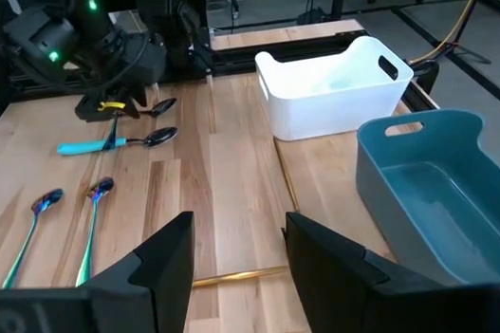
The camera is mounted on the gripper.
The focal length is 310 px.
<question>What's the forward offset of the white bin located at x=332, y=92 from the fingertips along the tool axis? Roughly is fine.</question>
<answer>It's 314 mm.</answer>
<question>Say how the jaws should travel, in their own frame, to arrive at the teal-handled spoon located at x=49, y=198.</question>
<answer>It's 234 mm to the left, 127 mm down and 277 mm forward.</answer>
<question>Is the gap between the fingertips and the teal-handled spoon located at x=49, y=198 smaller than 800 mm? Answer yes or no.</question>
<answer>Yes.</answer>
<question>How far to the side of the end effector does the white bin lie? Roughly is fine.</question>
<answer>Something like 142 mm to the right.</answer>
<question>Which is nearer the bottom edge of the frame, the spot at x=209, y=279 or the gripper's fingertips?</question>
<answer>The spot at x=209, y=279 is closer to the bottom edge than the gripper's fingertips.</answer>
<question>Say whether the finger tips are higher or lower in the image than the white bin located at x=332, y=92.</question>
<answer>In the image, the finger tips appear lower than the white bin located at x=332, y=92.</answer>
